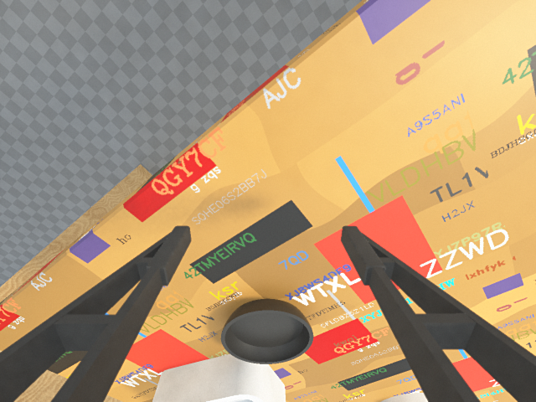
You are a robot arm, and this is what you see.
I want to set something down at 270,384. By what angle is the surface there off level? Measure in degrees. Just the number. 90
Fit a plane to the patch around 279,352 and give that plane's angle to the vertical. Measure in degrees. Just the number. 21
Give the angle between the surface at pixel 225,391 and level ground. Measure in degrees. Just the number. 90
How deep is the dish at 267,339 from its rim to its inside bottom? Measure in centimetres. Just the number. 1
